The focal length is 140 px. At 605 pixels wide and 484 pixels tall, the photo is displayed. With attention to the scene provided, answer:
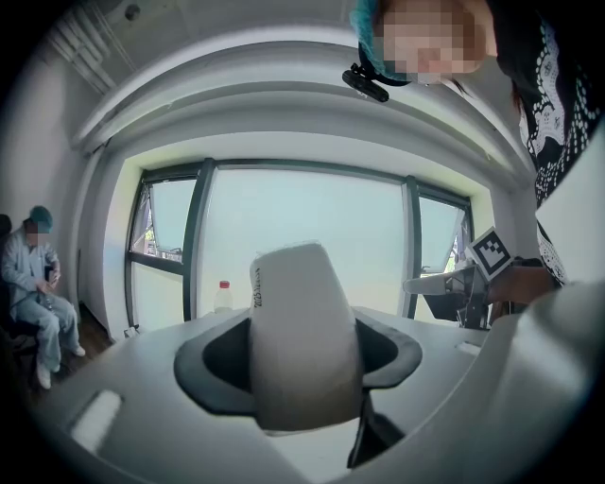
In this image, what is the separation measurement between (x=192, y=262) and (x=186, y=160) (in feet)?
2.793

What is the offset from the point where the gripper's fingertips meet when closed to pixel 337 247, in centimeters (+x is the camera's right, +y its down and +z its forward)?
(24.9, -0.1, 89.1)

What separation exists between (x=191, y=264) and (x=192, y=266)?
0.66 inches

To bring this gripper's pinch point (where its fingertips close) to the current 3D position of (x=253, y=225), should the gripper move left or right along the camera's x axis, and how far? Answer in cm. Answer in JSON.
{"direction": "left", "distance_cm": 35.8}

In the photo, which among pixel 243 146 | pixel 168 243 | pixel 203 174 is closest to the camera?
pixel 243 146

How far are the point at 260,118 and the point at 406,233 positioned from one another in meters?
1.313

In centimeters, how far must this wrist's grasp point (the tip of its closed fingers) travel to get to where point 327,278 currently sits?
3.3

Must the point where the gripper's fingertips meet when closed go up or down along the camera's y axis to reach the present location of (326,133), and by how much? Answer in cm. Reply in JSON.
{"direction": "up", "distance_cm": 65.7}

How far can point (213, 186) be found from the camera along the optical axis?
100.6 cm

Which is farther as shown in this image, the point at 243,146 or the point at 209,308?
the point at 209,308

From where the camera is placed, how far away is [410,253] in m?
0.923

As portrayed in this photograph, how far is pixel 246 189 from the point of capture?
3.384 ft

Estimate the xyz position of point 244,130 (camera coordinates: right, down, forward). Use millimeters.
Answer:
(-340, -644, 687)

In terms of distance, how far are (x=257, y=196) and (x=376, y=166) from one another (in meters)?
0.931

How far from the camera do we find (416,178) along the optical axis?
952 millimetres

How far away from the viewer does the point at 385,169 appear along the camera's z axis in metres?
0.947

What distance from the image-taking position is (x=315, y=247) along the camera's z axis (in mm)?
106

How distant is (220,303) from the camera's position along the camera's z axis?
38.7cm

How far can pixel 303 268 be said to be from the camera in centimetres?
9.6

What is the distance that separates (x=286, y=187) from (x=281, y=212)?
20.0cm

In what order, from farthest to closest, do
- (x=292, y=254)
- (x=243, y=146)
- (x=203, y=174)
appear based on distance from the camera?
1. (x=203, y=174)
2. (x=243, y=146)
3. (x=292, y=254)

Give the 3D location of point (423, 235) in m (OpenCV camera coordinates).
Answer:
(1.162, -0.038, 1.116)

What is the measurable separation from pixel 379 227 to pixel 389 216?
13.8 cm

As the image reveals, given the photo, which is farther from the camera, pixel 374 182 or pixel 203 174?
pixel 374 182

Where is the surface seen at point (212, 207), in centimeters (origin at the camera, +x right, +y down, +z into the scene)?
(-71.0, -25.7, 100.7)

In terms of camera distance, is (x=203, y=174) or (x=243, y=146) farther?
(x=203, y=174)

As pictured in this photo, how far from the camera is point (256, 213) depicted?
101.4 cm
